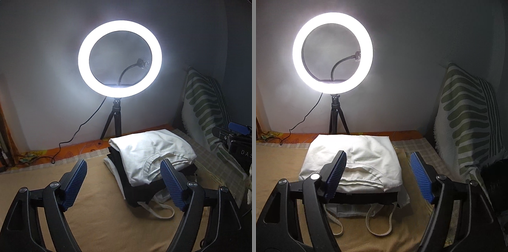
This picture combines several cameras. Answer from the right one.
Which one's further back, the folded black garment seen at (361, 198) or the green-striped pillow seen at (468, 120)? green-striped pillow
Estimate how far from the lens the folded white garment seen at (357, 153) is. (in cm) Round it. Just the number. 30
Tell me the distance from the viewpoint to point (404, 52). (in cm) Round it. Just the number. 38
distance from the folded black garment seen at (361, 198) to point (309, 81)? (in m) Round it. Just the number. 0.36
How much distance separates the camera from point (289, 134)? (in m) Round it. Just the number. 0.45
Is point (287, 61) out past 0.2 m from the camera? Yes
